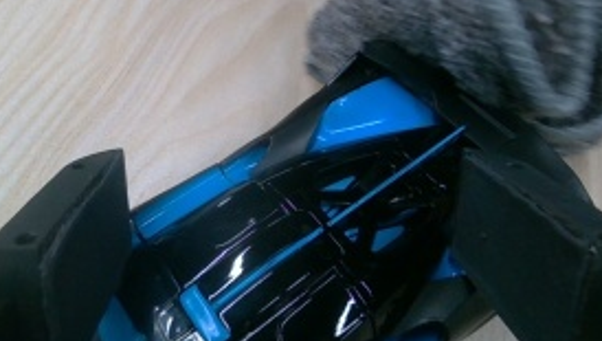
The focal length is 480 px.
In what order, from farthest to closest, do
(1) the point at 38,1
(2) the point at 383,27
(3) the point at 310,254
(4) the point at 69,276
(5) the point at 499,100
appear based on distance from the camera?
(1) the point at 38,1
(2) the point at 383,27
(5) the point at 499,100
(3) the point at 310,254
(4) the point at 69,276

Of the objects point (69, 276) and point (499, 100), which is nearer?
point (69, 276)

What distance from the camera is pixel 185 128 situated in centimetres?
14.8

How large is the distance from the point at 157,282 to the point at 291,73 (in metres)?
0.10

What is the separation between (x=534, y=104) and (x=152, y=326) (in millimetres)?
92

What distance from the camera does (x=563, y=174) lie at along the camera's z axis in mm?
102

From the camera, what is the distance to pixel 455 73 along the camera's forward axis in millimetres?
126

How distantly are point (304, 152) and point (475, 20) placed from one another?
0.05 m

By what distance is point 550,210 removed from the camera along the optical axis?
0.238 feet

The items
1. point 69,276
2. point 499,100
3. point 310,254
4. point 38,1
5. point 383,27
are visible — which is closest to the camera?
point 69,276

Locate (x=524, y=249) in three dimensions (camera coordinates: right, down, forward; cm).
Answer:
(3.3, 1.2, 7.6)

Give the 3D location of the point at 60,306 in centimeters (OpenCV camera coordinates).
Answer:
(-3.3, 1.9, 6.3)

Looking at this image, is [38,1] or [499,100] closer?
[499,100]

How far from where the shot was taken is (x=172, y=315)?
8.8cm

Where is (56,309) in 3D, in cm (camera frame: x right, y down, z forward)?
(-3.3, 1.9, 6.2)

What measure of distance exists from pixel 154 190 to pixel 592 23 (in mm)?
120

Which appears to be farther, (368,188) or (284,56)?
(284,56)

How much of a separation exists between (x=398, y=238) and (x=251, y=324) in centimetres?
3.6

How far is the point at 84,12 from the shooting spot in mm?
171

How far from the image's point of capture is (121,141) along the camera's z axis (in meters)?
0.14

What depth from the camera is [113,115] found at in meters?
0.15

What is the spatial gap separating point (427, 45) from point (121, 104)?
0.10 m

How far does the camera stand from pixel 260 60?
0.17 m
